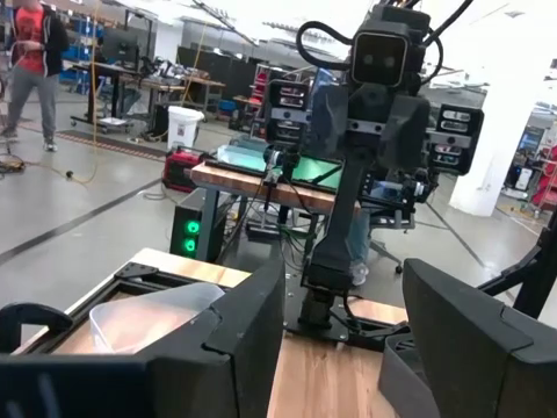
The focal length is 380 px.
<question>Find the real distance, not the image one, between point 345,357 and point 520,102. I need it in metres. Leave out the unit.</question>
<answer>5.12</answer>
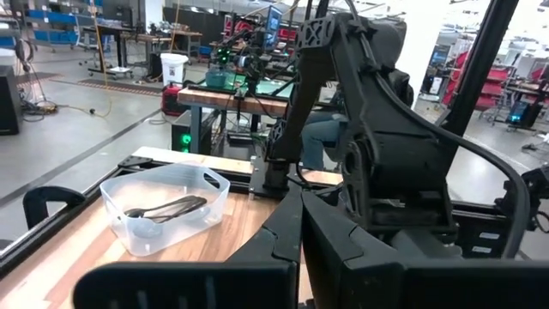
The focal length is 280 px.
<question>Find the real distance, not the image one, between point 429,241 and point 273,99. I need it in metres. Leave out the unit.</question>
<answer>1.54</answer>
